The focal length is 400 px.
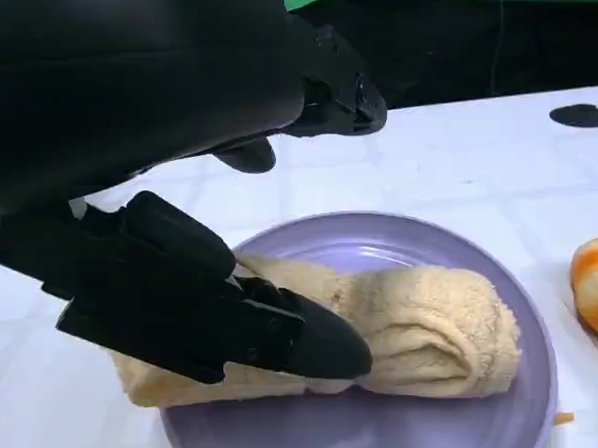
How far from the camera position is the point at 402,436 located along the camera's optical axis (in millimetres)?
182

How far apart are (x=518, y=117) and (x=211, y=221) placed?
34.5cm

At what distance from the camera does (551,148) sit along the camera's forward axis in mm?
369

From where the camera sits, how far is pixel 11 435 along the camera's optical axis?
21.5 cm

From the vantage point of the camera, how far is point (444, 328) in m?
0.16

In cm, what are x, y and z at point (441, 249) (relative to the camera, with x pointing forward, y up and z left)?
(25.4, -1.7, -9.1)

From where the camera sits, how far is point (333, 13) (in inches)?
26.24

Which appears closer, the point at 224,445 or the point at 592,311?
the point at 224,445

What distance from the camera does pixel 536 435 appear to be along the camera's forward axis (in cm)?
15.4

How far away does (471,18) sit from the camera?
2.122 feet

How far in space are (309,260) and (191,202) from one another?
0.16m

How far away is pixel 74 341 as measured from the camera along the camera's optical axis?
0.26 metres

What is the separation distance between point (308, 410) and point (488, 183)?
9.73 inches

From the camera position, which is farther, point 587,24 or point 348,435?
point 587,24

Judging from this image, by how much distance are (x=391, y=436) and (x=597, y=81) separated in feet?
2.49

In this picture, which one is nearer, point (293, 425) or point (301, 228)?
point (293, 425)

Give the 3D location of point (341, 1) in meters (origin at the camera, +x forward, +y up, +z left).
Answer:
(0.657, 0.372, -0.071)

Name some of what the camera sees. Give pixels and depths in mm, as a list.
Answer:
- towel (427, 325): 158 mm
